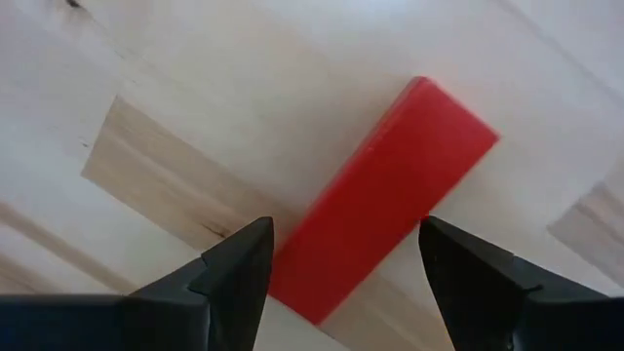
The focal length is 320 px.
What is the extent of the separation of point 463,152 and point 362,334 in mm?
88

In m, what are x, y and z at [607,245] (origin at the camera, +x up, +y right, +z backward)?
(-0.024, 0.103, -0.110)

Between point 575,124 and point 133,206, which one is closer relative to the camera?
point 575,124

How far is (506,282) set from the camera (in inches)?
2.50

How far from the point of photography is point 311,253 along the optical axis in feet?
0.37

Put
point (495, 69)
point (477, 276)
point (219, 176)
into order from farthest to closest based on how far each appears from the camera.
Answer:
point (219, 176) > point (495, 69) > point (477, 276)

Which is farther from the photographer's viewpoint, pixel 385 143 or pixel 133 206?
pixel 133 206

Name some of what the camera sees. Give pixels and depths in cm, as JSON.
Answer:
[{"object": "red block", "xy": [322, 263], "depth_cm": 11.5}]

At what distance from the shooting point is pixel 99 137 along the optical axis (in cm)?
11.7

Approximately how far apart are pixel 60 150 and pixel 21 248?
5.5 centimetres

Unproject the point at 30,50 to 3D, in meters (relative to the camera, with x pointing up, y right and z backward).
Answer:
(0.044, -0.099, -0.108)

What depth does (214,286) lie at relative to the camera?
6.2 cm

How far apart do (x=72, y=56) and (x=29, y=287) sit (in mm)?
112

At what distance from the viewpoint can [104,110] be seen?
0.11 m

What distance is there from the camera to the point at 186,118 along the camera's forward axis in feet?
0.36

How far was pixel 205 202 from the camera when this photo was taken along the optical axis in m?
0.12

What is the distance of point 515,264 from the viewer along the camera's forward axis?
7.0cm

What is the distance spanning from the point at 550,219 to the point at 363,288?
0.236 feet
